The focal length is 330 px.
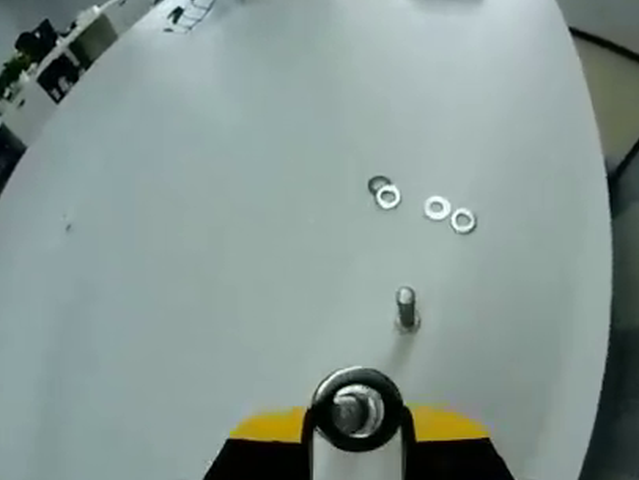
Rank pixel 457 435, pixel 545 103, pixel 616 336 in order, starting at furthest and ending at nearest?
pixel 545 103 > pixel 616 336 > pixel 457 435

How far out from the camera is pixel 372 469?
6.74 inches

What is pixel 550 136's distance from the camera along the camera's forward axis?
24.4 cm

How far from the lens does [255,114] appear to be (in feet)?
1.146

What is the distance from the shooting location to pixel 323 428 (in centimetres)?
11.8

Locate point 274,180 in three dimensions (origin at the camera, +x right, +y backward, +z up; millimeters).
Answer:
(-41, -295, 54)

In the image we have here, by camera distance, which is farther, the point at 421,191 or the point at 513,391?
the point at 421,191

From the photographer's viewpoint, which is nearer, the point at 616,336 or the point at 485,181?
the point at 616,336

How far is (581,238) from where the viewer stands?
0.197 m

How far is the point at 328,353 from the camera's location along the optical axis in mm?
214

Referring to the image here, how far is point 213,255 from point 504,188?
246mm

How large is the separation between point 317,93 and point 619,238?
32.7 cm

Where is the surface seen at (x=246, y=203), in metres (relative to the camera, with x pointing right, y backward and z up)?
(-0.065, -0.291, 0.032)

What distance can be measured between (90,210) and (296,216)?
0.309 m

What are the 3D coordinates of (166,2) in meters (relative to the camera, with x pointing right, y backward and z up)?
(-0.558, -0.857, 0.836)

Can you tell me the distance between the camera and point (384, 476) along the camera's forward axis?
0.167m

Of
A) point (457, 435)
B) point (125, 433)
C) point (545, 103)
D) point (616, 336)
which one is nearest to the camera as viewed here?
point (457, 435)

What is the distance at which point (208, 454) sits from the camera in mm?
200

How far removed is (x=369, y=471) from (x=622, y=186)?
12.44 inches

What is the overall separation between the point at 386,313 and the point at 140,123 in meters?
0.440

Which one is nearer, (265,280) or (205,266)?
(265,280)

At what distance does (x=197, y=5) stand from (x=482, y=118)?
0.802 metres

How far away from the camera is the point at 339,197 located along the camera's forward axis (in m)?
0.268
